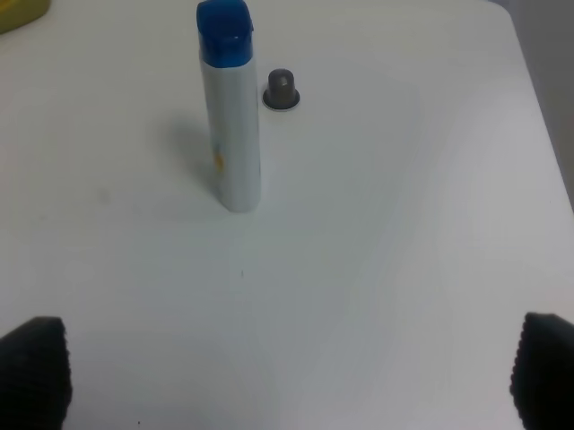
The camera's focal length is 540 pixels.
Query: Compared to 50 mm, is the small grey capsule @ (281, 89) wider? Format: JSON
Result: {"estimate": false}
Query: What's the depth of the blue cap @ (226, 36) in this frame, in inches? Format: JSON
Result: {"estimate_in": 12}
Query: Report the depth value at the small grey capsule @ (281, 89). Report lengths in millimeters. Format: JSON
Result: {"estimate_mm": 501}
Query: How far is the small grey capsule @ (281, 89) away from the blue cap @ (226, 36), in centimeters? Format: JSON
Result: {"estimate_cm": 19}
